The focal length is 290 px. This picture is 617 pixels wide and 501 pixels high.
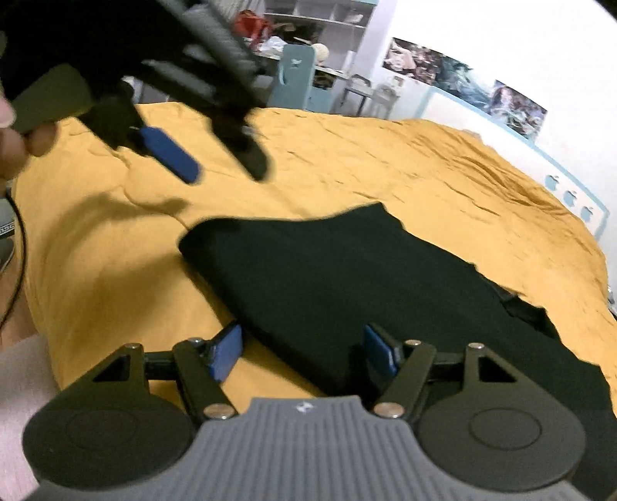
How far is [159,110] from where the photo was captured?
46.2 cm

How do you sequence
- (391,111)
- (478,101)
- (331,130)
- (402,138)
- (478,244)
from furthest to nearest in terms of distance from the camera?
(391,111)
(478,101)
(402,138)
(331,130)
(478,244)

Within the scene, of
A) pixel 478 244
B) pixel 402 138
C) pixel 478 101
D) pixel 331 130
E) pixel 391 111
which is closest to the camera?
pixel 478 244

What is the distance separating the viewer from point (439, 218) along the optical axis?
1.794ft

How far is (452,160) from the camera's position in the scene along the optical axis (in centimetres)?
136.4

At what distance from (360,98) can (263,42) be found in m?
1.136

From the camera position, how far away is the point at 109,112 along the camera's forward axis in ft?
0.516

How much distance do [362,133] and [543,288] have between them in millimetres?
780

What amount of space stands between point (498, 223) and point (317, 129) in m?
0.635

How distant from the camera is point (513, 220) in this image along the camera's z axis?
105.3cm

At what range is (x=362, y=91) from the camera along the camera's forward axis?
5.652ft

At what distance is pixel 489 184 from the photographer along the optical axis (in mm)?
1313

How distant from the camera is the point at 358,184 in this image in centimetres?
50.7

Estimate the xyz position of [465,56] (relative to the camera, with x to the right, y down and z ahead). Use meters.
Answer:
(1.133, -1.498, 1.507)

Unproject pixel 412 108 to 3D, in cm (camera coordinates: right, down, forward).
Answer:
(77.2, -115.4, 189.8)

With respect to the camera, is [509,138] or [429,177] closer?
[429,177]

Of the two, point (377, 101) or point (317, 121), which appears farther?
point (377, 101)

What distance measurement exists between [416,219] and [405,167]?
16.45 inches

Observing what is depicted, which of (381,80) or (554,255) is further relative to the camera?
(381,80)

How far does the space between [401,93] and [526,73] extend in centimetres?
102.1

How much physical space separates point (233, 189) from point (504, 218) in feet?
3.569

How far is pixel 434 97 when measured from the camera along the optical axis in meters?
1.763

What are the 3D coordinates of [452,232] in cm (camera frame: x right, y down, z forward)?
(27.3, -5.4, 51.3)
